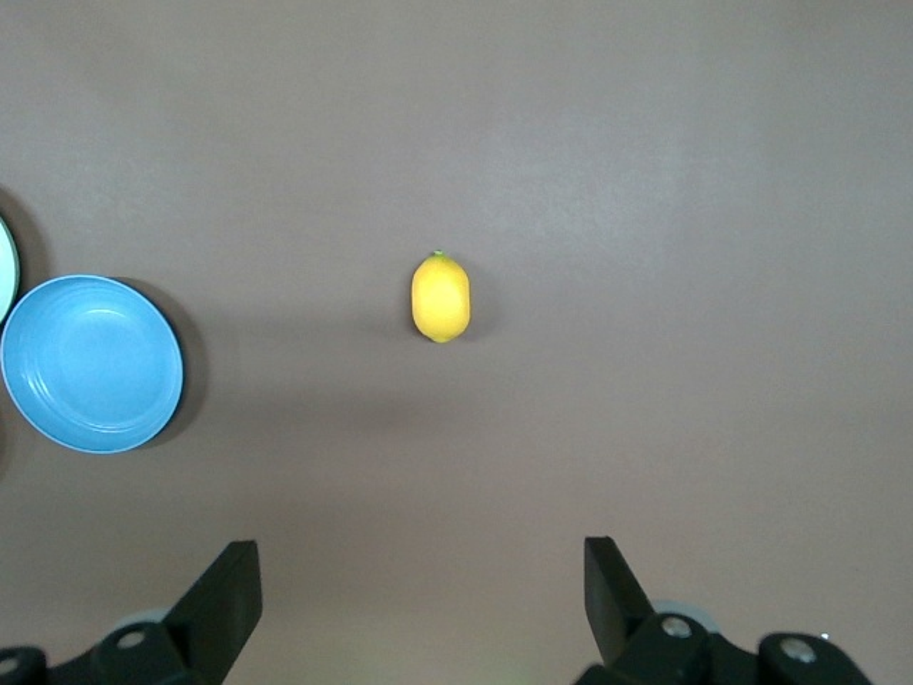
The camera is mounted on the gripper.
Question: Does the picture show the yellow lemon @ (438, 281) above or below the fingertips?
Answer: In the picture, the yellow lemon @ (438, 281) is above the fingertips.

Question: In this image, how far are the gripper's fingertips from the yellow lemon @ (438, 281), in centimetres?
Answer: The gap is 39.8 cm.

